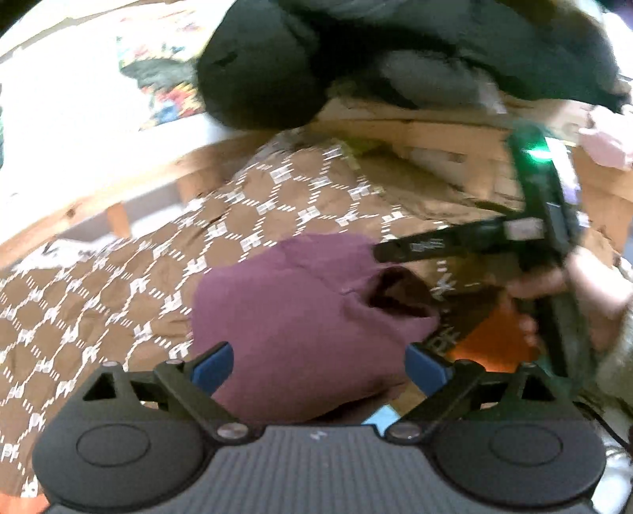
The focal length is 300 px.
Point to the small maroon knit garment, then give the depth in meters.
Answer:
(301, 312), 0.307 meters

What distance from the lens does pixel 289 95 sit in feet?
1.389

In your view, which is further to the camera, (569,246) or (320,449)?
(569,246)

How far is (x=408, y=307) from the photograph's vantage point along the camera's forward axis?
0.267 m

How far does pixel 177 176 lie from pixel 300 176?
1.026 ft

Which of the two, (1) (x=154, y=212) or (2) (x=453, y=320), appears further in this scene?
(1) (x=154, y=212)

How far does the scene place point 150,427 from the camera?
0.053m

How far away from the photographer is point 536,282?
0.158m

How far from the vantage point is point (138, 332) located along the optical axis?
0.346 metres

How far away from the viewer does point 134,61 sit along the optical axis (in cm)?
45.4

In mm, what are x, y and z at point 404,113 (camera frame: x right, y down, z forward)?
(164, -312, 490)

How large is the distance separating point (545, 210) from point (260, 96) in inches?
17.42

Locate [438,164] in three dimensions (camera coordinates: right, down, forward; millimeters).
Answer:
(224, -208, 495)

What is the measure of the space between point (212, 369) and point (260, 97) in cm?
44.8

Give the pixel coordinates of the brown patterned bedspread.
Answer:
(99, 301)

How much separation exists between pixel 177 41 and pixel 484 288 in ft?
2.708

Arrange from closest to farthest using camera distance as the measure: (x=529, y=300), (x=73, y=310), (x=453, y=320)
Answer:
(x=529, y=300), (x=453, y=320), (x=73, y=310)

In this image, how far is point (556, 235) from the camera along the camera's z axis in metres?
0.125

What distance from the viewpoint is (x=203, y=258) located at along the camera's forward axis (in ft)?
1.436
